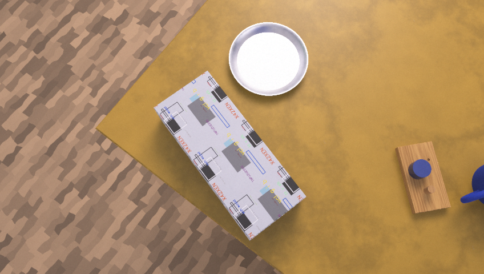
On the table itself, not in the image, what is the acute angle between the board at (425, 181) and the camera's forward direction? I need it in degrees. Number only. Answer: 10
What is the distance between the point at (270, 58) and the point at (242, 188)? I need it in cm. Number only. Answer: 25
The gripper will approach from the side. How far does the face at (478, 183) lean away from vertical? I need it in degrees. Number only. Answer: 4
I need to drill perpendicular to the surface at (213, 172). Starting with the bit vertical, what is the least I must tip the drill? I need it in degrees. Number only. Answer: 0
